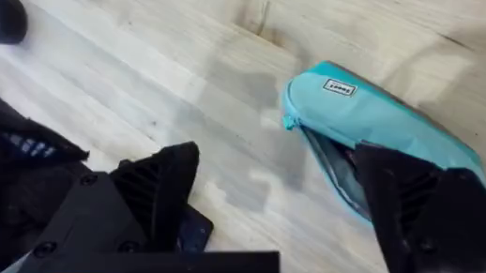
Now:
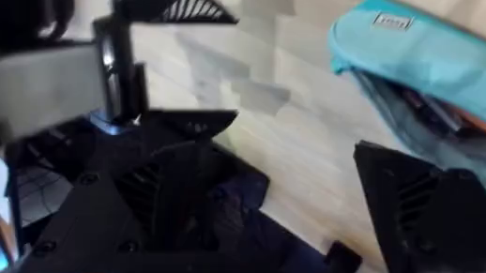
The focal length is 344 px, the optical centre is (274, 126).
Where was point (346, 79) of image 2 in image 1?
[296, 133]
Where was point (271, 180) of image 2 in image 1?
[214, 226]
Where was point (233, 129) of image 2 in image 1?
hidden
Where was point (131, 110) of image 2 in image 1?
moved
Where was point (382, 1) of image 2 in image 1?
[331, 67]
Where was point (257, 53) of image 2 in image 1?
[213, 100]
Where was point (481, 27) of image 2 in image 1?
[413, 101]
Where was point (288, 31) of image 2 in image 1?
[245, 83]
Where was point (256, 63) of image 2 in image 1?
[211, 109]
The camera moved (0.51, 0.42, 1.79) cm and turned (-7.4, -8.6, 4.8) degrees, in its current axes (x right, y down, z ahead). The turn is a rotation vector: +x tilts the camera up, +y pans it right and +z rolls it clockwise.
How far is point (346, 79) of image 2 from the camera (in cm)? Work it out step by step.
Match in image 1: (296, 133)
Lens distortion: small
Without the rotation = (296, 133) rotated by (7.4, 8.6, -4.8) degrees = (348, 84)
Disparity in y = 84 - 79 = 5 px, too small to triangulate
Estimated depth: about 42.2 cm
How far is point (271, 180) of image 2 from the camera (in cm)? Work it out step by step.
Match in image 1: (214, 226)
Lens distortion: small
Without the rotation = (214, 226) rotated by (7.4, 8.6, -4.8) degrees = (274, 181)
Disparity in x = 274 - 271 = 3 px, too small to triangulate
Estimated depth: about 53.8 cm
